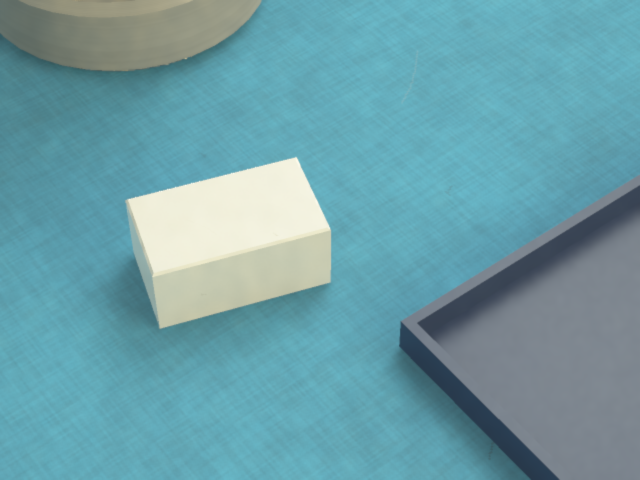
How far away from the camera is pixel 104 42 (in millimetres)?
540

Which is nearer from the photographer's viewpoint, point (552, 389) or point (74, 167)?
point (552, 389)

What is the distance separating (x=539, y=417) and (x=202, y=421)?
0.108 m

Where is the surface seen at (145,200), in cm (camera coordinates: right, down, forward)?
(-5.9, -1.3, 47.1)

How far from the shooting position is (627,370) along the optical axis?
455 millimetres

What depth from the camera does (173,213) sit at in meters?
0.467

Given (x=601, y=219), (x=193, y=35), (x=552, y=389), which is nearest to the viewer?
(x=552, y=389)

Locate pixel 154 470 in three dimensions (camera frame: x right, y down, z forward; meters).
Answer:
(-0.052, 0.072, 0.434)

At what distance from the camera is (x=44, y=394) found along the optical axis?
1.486ft

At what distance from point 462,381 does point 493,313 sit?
4.0cm

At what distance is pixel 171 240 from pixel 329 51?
0.141 m

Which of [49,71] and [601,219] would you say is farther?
[49,71]

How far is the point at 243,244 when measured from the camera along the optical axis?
457 mm

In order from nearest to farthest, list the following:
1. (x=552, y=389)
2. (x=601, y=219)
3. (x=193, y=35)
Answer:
(x=552, y=389), (x=601, y=219), (x=193, y=35)

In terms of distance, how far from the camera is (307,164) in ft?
1.712

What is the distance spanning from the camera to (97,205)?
508mm

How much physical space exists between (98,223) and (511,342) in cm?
15.5

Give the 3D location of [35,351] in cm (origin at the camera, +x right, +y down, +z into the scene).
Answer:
(-9.5, 3.7, 46.5)

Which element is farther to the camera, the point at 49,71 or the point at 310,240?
the point at 49,71

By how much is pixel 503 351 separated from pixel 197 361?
101 mm

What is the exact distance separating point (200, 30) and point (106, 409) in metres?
0.172

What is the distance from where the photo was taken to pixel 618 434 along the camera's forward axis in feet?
1.438

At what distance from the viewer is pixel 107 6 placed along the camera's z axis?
1.741 feet
